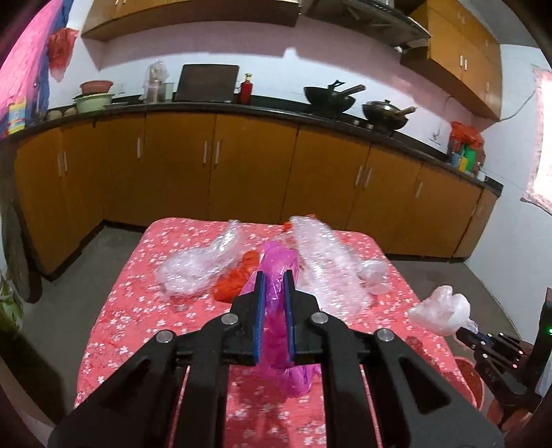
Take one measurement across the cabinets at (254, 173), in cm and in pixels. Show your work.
True size ≈ 37.6 cm
Endpoints: (212, 165), (288, 180)
Apparent size = √((288 - 212)² + (180 - 165)²) = 77 px
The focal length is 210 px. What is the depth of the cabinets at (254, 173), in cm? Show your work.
Distance = focal length × true size / apparent size = 210 × 37.6 / 77 = 102.5 cm
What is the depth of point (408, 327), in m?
0.28
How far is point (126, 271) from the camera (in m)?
0.29
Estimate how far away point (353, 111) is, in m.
1.35
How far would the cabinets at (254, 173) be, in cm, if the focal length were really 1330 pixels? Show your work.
Distance = focal length × true size / apparent size = 1330 × 37.6 / 77 = 649.5 cm
